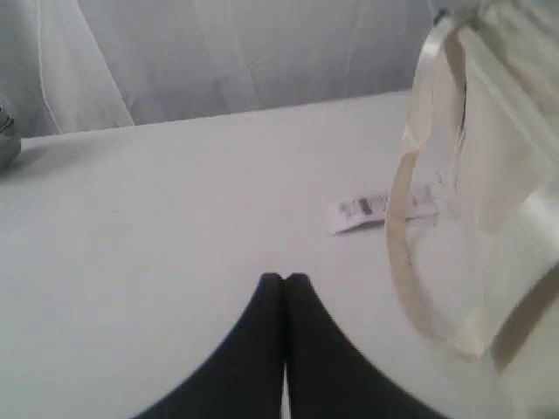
Prompt: Depth of the small white label at pixel (x=372, y=209) from the viewer? Roughly is fine.
Response: From the look of it, the small white label at pixel (x=372, y=209) is 424 millimeters from the camera.

Prompt: Less than 710 millimeters between the lens and the strap at pixel (x=397, y=220)?
Response: yep

Prompt: Compute the depth of pixel (x=73, y=291) in camera coordinates. Roughly is fine.
Response: Pixel (x=73, y=291) lies at roughly 388 millimeters from the camera.

Prompt: How far is pixel (x=253, y=175) from where the picture was taken? Roughly is fine.
Response: The distance between the lens and pixel (x=253, y=175) is 533 millimeters.

